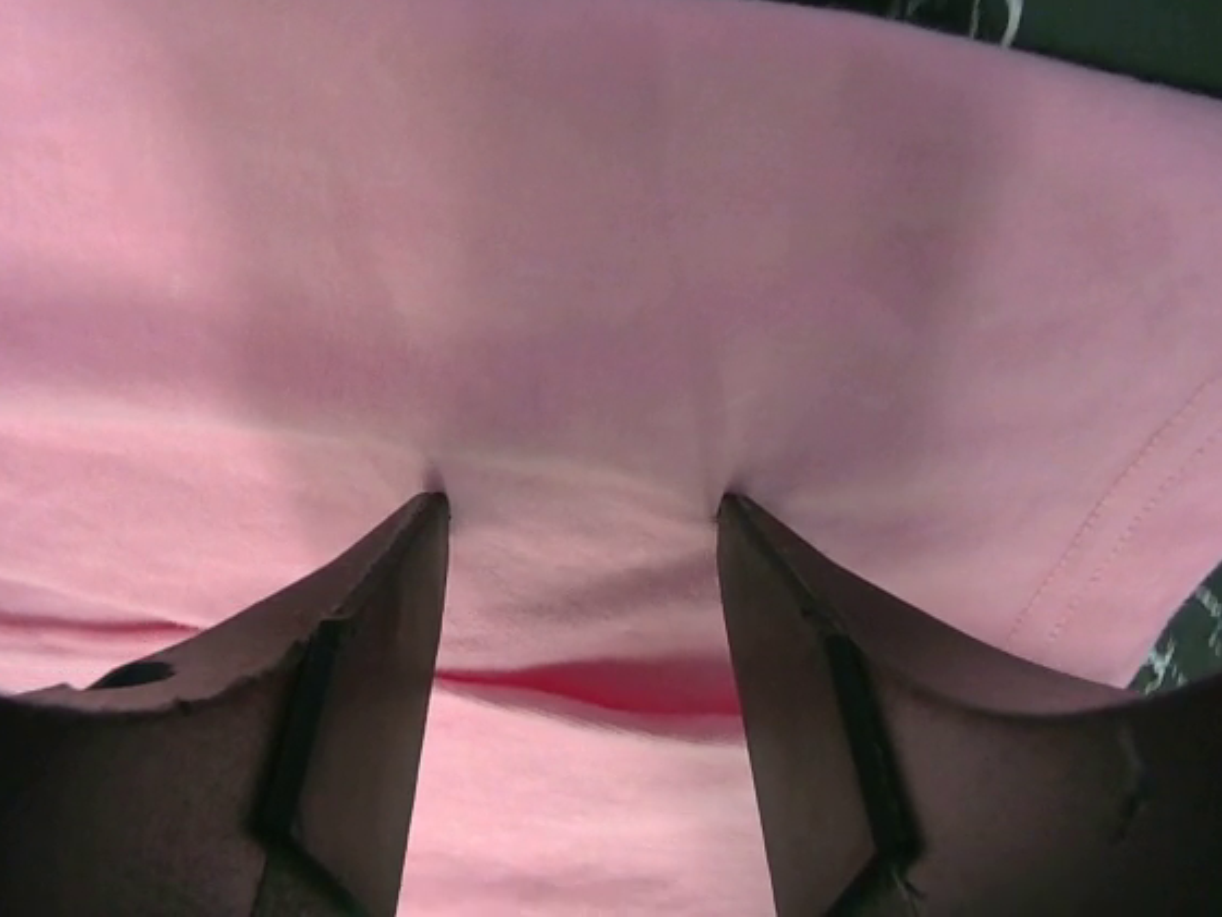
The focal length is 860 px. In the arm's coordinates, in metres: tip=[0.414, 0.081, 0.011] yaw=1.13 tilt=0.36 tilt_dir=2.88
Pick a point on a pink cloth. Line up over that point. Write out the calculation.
Pink cloth: pixel (273, 231)
Spot straight below the gripper: (580, 514)
Offset right in the image ~ -0.044 m
Offset up in the image ~ 0.052 m
Image right, in the arm's axes = (cos(yaw), sin(yaw)) = (cos(1.13), sin(1.13)) = (0.427, 0.904)
Image up, in the arm's axes = (-sin(yaw), cos(yaw)) = (-0.904, 0.427)
Move = offset right * image right + offset up * image up = -0.044 * (0.427, 0.904) + 0.052 * (-0.904, 0.427) = (-0.066, -0.018) m
New position = tip + move = (0.414, 0.081) + (-0.066, -0.018) = (0.348, 0.063) m
Distance to move = sqrt((-0.066)**2 + (-0.018)**2) = 0.068 m
Lined up to begin with (within 0.02 m)? 0.068 >= 0.02, so no
